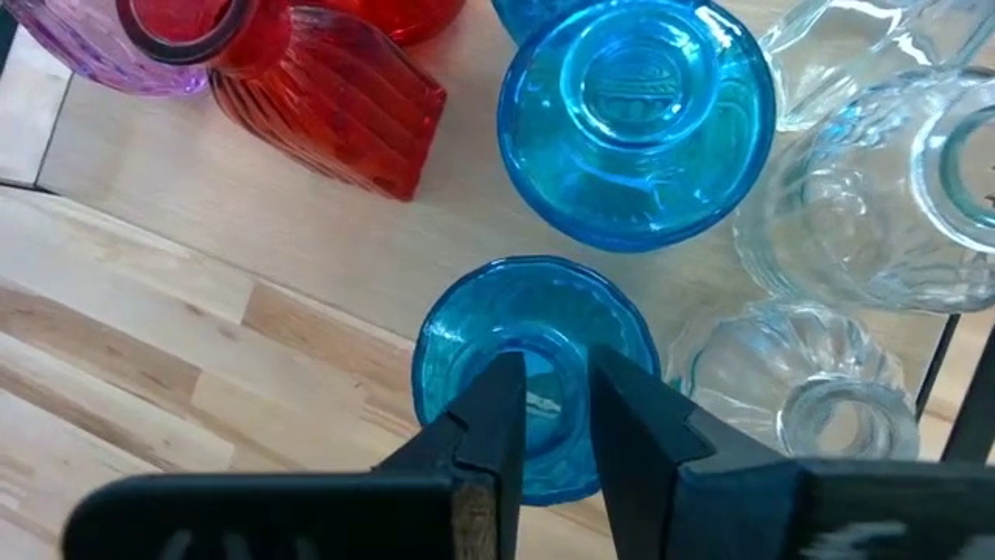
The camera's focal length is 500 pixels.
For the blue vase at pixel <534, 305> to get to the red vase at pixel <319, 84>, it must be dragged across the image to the left.
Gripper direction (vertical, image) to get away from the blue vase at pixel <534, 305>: down.
